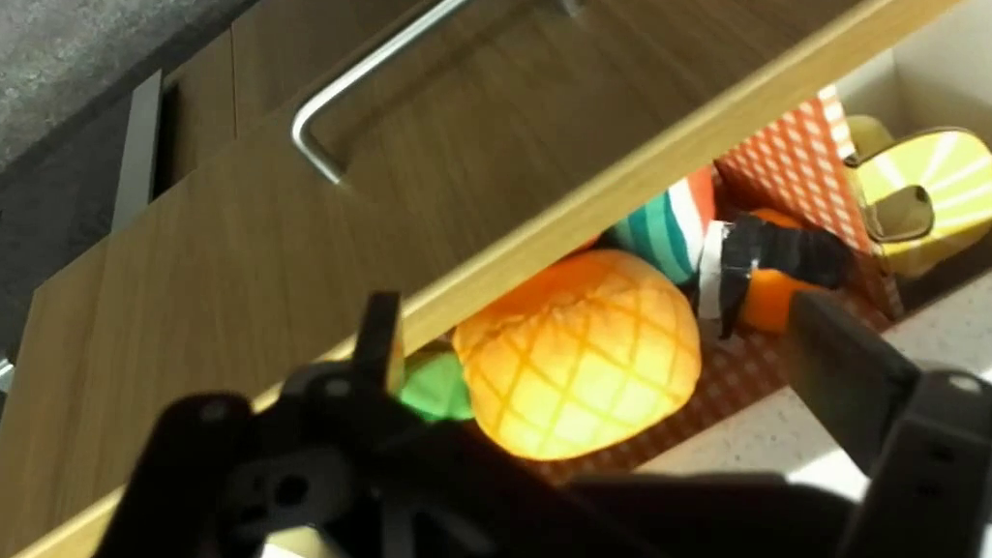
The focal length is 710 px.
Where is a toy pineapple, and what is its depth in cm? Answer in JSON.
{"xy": [589, 361], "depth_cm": 26.7}
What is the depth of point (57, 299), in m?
0.34
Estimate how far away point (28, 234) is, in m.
0.75
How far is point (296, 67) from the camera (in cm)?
69.8
